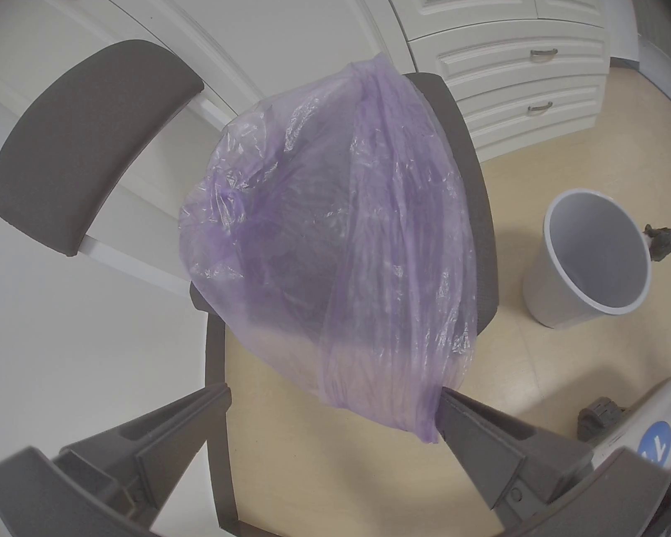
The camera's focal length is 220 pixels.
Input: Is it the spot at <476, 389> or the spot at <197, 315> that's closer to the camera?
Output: the spot at <476, 389>
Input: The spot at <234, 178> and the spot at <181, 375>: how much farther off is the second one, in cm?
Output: 36.8 centimeters
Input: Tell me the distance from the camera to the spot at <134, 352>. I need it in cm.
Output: 48.3 centimeters
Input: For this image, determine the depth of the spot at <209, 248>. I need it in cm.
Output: 18.4 centimeters
